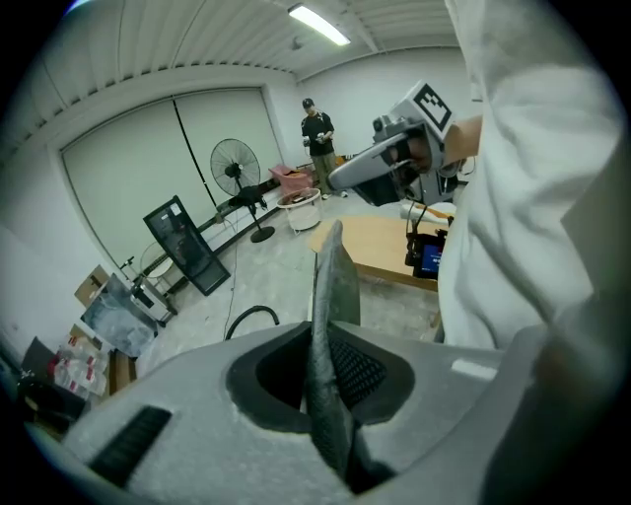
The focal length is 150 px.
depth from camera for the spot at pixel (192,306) About 4.6 feet
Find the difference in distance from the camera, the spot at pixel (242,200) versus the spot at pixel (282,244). About 1.9 feet
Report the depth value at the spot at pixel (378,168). About 0.5 feet
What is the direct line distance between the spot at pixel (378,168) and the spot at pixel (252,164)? About 7.2 feet
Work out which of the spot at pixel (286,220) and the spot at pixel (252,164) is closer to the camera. The spot at pixel (252,164)
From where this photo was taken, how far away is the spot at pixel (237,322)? About 3.7 feet
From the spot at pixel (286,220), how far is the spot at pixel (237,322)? About 6.2 feet
